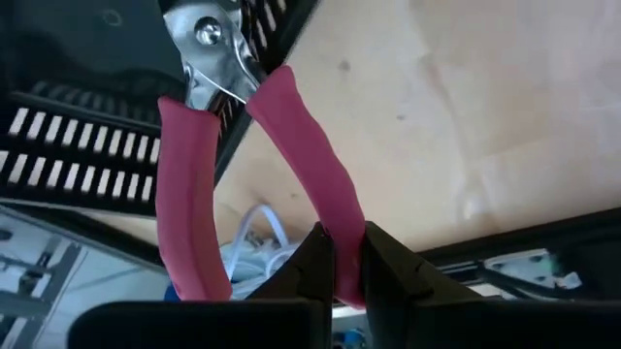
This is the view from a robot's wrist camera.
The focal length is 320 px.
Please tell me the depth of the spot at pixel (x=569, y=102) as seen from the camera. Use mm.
178 millimetres
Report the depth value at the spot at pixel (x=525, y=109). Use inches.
7.2 inches
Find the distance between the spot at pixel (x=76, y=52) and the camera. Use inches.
6.0 inches
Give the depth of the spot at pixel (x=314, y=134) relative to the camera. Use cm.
8.8 centimetres
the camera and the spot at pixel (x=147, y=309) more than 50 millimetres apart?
no
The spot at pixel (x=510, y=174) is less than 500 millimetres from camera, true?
yes
